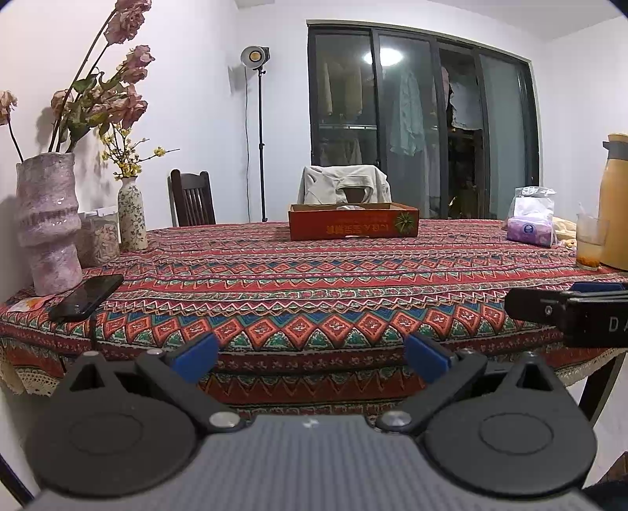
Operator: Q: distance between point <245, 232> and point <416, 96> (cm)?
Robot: about 225 cm
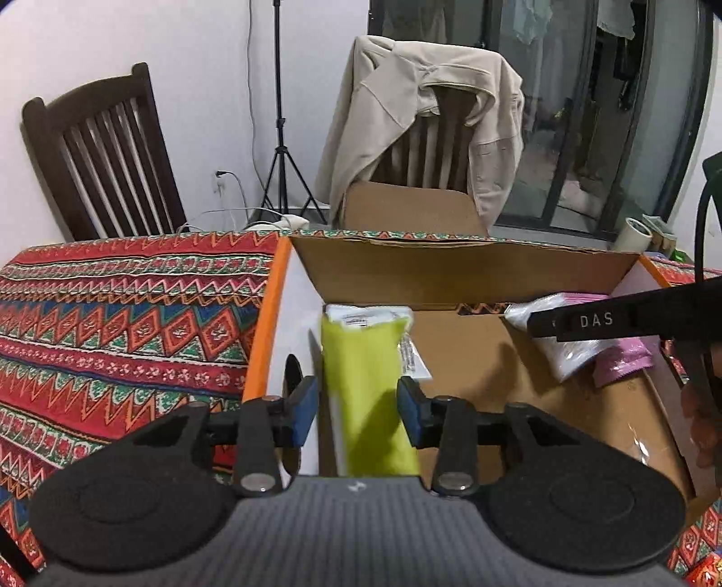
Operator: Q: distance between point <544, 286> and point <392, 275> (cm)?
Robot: about 14 cm
